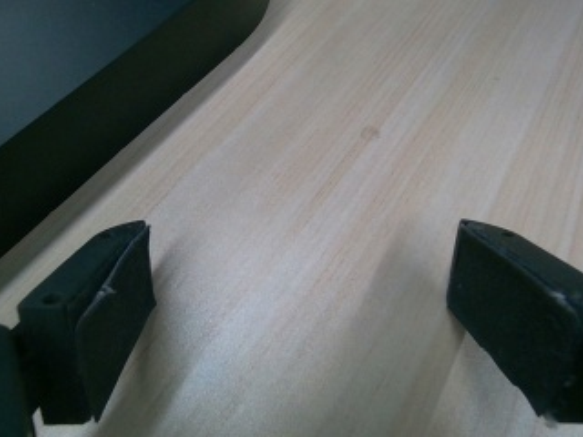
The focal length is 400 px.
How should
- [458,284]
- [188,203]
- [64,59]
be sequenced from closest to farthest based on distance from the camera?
[458,284], [188,203], [64,59]

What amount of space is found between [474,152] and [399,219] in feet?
0.125

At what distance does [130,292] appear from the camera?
77 millimetres

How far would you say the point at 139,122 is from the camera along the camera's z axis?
12.3 cm

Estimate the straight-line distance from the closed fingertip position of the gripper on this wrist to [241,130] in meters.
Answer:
0.044

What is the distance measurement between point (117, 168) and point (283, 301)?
65mm

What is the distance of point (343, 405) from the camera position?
0.093 meters

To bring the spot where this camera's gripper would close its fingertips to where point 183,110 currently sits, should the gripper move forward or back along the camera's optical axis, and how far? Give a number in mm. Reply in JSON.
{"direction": "forward", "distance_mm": 18}

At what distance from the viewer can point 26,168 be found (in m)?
0.097

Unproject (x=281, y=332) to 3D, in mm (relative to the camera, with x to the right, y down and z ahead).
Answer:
(-3, 29, 100)

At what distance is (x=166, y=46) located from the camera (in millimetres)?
118

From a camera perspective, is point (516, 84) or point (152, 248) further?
point (516, 84)

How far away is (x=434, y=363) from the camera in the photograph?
9.9 centimetres

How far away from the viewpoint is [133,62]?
11.0cm

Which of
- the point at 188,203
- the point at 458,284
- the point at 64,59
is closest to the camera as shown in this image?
the point at 458,284

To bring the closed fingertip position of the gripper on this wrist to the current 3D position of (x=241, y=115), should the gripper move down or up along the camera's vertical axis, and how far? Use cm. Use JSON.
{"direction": "up", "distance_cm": 4.2}

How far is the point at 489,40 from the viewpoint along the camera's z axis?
0.160 m

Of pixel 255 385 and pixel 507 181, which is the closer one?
pixel 255 385

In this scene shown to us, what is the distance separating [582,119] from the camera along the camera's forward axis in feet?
0.467

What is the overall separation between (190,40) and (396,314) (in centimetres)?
10.4

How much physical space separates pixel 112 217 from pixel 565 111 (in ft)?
0.508

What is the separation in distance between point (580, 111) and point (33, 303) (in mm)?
171

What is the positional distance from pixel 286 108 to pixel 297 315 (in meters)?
0.071

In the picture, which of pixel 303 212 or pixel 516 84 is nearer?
pixel 303 212

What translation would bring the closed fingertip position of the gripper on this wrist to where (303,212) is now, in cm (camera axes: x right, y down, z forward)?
(0.2, -0.9, 0.3)

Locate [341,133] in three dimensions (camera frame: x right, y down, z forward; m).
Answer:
(0.016, -0.028, 0.132)

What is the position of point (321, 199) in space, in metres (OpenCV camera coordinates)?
(0.009, -0.006, 0.119)
